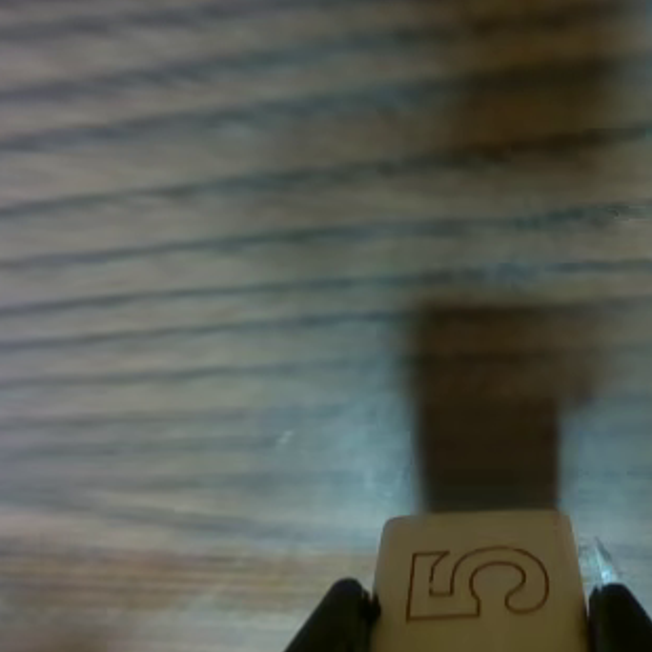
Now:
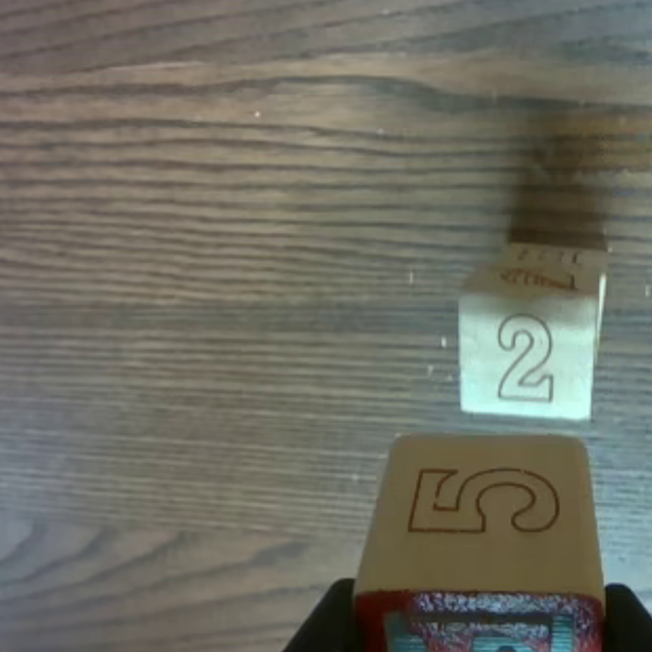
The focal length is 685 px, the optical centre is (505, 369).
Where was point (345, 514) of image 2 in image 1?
out of view
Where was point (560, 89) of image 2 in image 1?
out of view
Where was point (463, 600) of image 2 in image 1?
moved
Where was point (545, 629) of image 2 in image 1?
moved
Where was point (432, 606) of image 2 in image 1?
moved
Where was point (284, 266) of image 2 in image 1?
out of view
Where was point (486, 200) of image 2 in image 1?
out of view
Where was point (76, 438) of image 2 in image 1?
out of view
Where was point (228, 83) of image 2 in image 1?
out of view
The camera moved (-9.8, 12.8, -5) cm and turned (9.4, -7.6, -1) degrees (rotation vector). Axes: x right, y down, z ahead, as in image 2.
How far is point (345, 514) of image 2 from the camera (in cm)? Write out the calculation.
Match in image 1: out of view, so can't triangulate
Estimated depth ≈ 24.7 cm
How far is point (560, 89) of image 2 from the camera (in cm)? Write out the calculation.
Match in image 1: out of view, so can't triangulate
Estimated depth ≈ 18.6 cm
